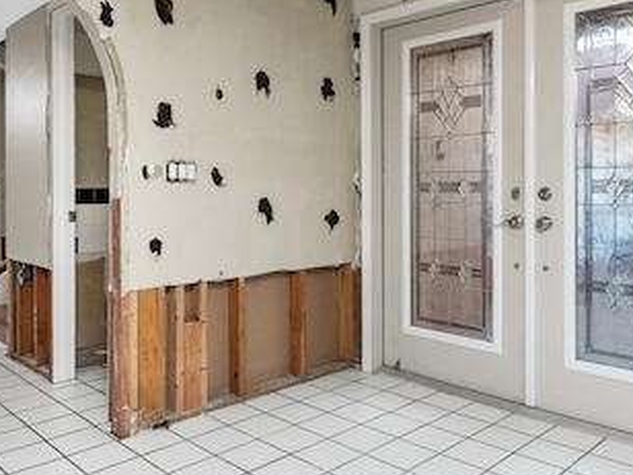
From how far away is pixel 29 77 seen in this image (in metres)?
4.28

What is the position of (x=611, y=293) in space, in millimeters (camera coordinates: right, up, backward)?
(1459, -266, -2961)

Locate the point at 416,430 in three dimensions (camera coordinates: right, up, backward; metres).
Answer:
(0.51, -0.97, -3.13)

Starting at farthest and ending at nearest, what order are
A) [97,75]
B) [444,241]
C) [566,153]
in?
[97,75]
[444,241]
[566,153]

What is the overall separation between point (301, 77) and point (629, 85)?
190cm

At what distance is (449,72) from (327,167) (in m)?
0.99

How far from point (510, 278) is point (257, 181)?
61.3 inches

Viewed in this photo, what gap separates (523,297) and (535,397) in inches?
21.2

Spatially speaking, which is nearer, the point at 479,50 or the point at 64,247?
the point at 479,50

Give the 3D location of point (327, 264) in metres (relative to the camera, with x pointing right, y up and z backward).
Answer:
(0.08, -0.17, -4.03)

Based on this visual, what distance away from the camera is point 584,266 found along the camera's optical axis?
304 centimetres

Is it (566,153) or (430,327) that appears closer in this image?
(566,153)

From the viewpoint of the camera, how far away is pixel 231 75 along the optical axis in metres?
3.42

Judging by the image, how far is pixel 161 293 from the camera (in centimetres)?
323

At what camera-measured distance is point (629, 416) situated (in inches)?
115

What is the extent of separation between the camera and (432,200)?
372 centimetres

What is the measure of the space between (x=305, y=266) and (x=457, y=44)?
167 cm

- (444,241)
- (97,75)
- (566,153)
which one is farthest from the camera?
(97,75)

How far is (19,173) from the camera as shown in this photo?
177 inches

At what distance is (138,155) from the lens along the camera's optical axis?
10.0 feet

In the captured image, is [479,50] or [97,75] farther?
[97,75]

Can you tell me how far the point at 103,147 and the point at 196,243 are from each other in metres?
2.20

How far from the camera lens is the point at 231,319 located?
3.63m
